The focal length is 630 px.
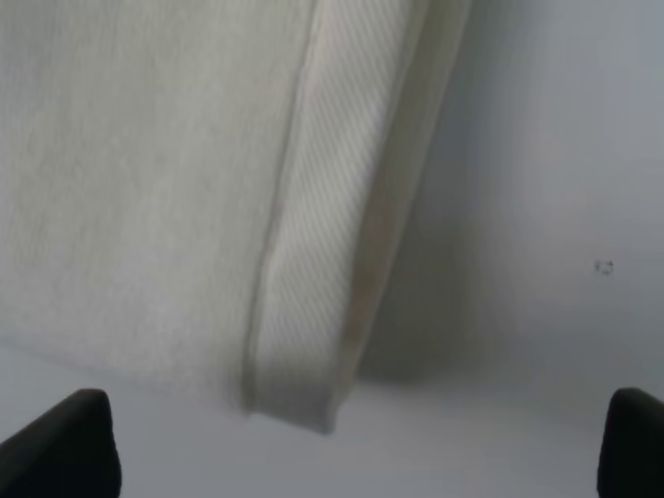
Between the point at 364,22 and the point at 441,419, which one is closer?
the point at 364,22

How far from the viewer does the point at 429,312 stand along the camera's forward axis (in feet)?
0.545

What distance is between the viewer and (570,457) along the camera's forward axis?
17.3cm

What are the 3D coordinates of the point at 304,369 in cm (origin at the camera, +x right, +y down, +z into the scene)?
(-0.6, 2.5, 13.4)

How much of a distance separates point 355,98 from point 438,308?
6.8 centimetres

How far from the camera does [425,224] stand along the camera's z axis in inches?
6.28

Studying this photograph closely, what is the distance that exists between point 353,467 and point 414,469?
0.057 ft

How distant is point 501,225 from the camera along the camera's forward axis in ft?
0.517

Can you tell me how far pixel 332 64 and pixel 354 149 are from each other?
0.63 inches

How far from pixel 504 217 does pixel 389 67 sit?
0.188 ft

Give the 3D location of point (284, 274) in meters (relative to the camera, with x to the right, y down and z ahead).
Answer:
(-0.010, 0.005, 0.128)

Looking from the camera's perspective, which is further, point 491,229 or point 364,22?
point 491,229

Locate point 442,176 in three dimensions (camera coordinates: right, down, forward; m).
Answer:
(0.027, -0.018, 0.156)

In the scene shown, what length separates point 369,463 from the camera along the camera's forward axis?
0.180 metres

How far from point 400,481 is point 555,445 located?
0.044 metres

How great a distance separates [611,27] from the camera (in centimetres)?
14.3

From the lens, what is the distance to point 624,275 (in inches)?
6.21

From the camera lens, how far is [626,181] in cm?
15.2

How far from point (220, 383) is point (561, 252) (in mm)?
88

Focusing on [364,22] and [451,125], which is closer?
[364,22]

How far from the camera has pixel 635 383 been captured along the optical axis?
0.542 ft
